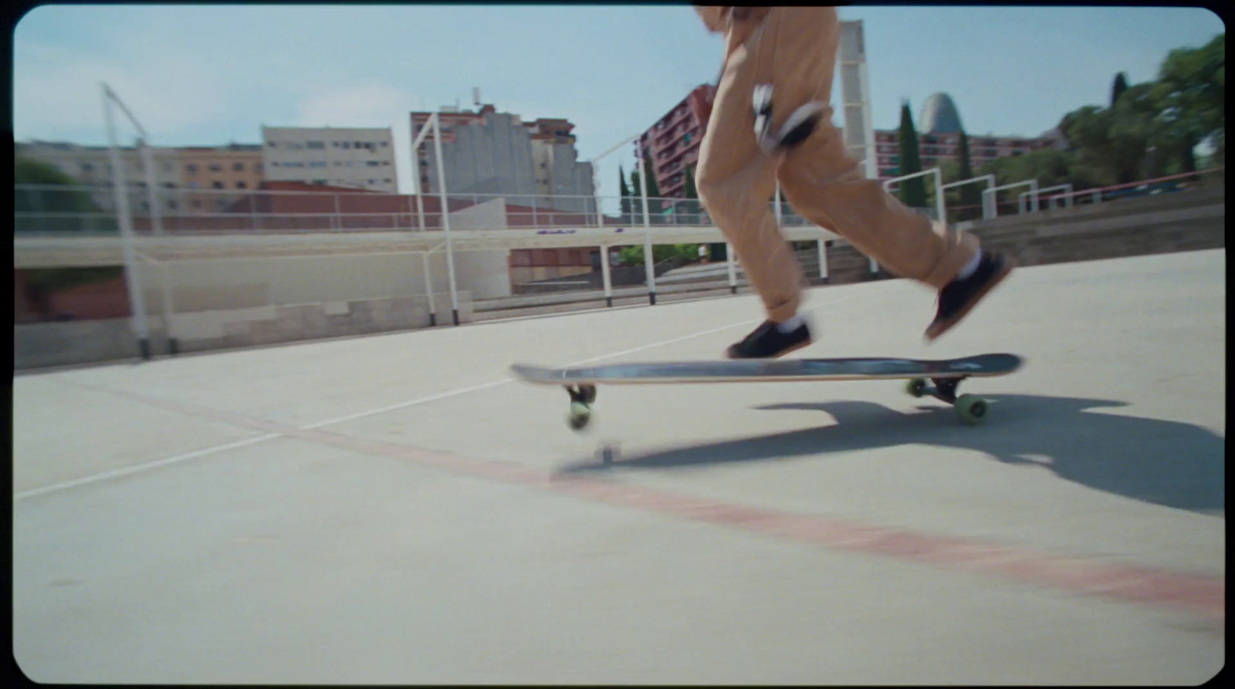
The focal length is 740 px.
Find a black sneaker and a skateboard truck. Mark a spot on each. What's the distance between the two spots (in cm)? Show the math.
Black sneaker: pixel (969, 292), depth: about 118.2 cm
Skateboard truck: pixel (950, 396), depth: about 123.1 cm
Gap in the image plane: about 17.2 cm
Depth gap = 123.1 - 118.2 = 4.9 cm
Total distance = sqrt(gap in the image plane^2 + depth gap^2) = sqrt(17.2^2 + 4.9^2) = 17.9 cm
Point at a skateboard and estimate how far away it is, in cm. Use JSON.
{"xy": [781, 369], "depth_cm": 111.3}
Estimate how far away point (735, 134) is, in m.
1.175
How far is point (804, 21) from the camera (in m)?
1.088
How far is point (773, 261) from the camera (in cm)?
129.4
